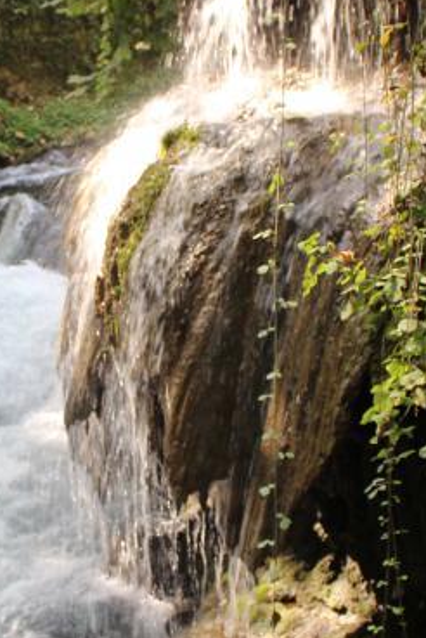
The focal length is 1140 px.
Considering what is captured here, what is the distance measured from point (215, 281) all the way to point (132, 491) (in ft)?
5.86

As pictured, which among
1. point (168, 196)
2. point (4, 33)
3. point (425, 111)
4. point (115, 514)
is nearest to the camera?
point (425, 111)

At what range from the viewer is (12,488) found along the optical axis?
7438mm

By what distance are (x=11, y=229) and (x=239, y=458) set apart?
24.3ft

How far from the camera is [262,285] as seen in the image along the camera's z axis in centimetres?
511

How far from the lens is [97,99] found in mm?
11440

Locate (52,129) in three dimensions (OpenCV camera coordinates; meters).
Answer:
(-2.24, -2.64, 15.86)

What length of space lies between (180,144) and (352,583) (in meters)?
2.36

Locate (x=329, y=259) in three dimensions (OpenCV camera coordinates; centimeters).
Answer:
(46, -23, 460)

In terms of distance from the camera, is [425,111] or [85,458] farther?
[85,458]

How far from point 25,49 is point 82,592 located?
12.0 meters

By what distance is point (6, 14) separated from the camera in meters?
16.8

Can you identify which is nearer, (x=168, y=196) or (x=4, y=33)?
(x=168, y=196)

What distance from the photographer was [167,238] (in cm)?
547

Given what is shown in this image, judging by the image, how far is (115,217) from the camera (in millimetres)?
6063

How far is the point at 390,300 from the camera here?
4.33m

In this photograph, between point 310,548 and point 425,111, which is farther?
point 310,548

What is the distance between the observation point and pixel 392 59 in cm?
582

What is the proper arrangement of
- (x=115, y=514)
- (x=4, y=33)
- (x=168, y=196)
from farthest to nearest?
(x=4, y=33), (x=115, y=514), (x=168, y=196)

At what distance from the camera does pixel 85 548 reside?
273 inches

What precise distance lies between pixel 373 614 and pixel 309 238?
1.85 m

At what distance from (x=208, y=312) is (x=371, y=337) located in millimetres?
1027

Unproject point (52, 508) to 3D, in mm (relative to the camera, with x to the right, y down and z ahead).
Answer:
(-1026, 1217, 7239)
